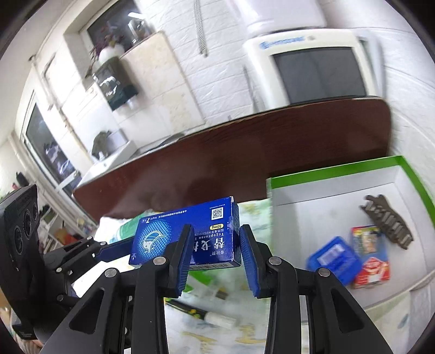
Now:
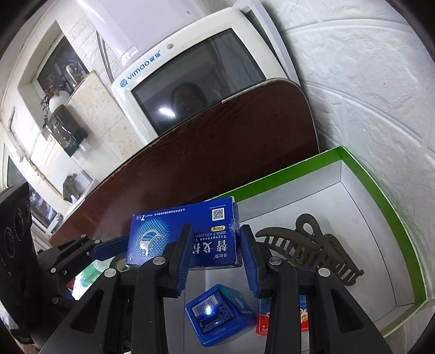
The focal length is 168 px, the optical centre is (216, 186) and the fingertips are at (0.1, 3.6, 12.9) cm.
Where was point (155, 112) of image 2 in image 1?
[291, 81]
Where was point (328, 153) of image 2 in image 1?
[388, 159]
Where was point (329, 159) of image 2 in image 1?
[388, 163]
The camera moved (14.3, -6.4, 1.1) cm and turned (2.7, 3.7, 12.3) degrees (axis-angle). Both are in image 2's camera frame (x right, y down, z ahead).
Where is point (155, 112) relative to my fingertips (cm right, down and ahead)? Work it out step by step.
Match in image 1: (291, 81)
Lens distortion: too large to triangulate
Estimated depth ≈ 19.6 cm
Right of the camera ≈ -8.0 cm
Down from the camera ≈ -9.8 cm
Offset = (right, down, depth) - fingertips = (-8.0, -9.8, 19.6) - (0.1, 3.6, 12.9) = (-8.1, -13.4, 6.7) cm
Is that point where the fingertips would close? no
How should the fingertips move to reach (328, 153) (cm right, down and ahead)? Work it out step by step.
Match in image 1: (388, 159)
Lens distortion: too large to triangulate
Estimated depth ≈ 16.8 cm
Right of the camera ≈ 13.7 cm
Down from the camera ≈ -4.0 cm
Offset = (right, down, depth) - fingertips = (13.7, -4.0, 16.8) - (0.1, 3.6, 12.9) = (13.6, -7.6, 3.9) cm
Is that point where the fingertips would close? no
